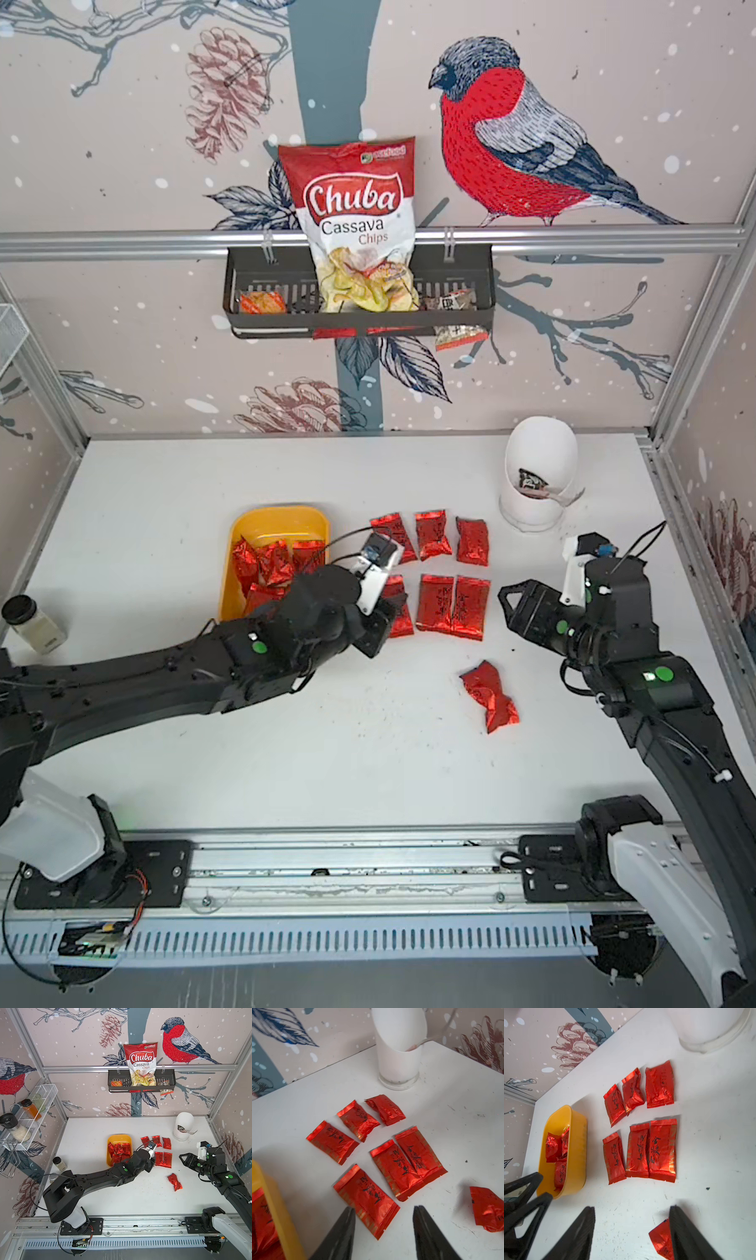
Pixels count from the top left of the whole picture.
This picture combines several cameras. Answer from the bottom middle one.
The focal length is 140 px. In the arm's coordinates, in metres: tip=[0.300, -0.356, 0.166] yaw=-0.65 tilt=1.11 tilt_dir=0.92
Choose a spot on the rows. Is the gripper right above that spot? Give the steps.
Rows: pixel (367, 1199)
Spot straight below the gripper: (386, 1228)
Offset right in the image: about -0.031 m
Offset up in the image: about 0.038 m
Image right, in the arm's axes = (cos(yaw), sin(yaw)) = (cos(-0.65), sin(-0.65)) = (0.796, -0.605)
Image up, in the arm's axes = (-sin(yaw), cos(yaw)) = (0.605, 0.796)
Move = offset right * image right + offset up * image up = -0.031 * (0.796, -0.605) + 0.038 * (0.605, 0.796) = (-0.002, 0.049) m
Goal = tip + move = (0.300, -0.356) + (-0.002, 0.049) = (0.298, -0.307) m
Length of the move = sqrt((-0.002)^2 + 0.049^2) = 0.049 m
Lined up (within 0.02 m)? 0.049 >= 0.02, so no
